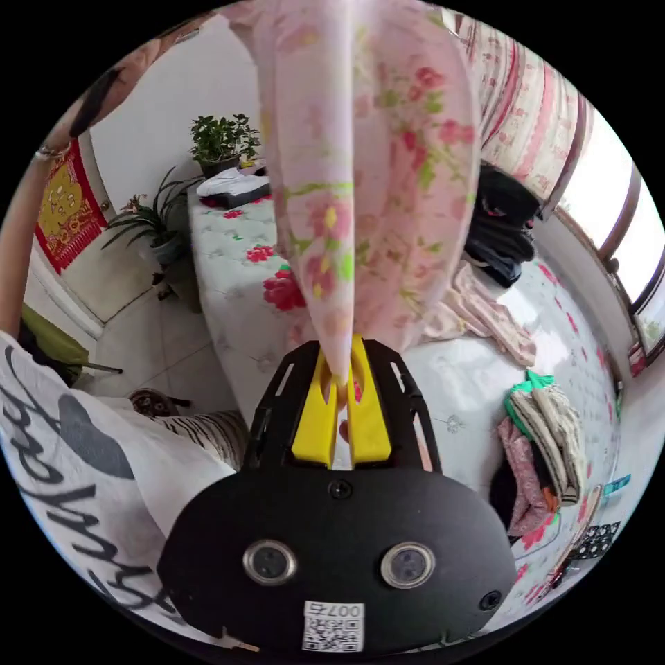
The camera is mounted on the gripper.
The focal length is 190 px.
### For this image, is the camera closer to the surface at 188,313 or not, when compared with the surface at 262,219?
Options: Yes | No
No

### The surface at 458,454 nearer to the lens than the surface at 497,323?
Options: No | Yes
Yes

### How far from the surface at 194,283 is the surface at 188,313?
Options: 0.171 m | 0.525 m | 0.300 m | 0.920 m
0.300 m

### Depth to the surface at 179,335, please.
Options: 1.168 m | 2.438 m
1.168 m

